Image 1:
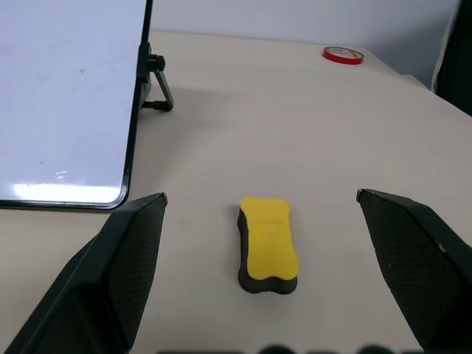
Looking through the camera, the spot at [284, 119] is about 36.0 centimetres away.
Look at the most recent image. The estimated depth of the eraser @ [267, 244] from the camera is 19.0 centimetres.
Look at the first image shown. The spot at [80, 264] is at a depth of 6.1 centimetres.
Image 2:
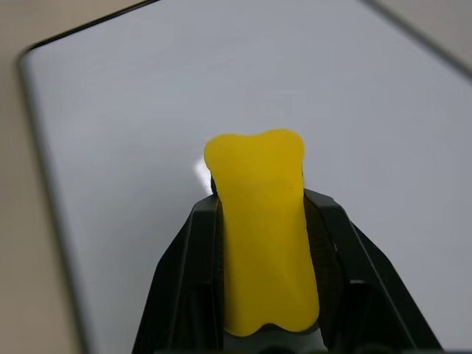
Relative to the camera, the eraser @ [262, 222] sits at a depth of 8.6 centimetres.
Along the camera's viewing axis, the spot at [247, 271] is 8.1 centimetres out.
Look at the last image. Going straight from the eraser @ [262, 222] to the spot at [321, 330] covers 3.2 centimetres.
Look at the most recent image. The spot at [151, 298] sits 6.0 centimetres from the camera.
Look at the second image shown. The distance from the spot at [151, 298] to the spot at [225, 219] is 3.4 centimetres.
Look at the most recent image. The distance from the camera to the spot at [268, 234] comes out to 8.5 centimetres.
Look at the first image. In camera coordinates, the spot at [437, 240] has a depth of 6.5 centimetres.
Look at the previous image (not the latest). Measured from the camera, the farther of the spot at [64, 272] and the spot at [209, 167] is the spot at [209, 167].
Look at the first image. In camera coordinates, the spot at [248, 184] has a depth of 26.0 centimetres.
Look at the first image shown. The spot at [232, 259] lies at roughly 20.1 centimetres from the camera.
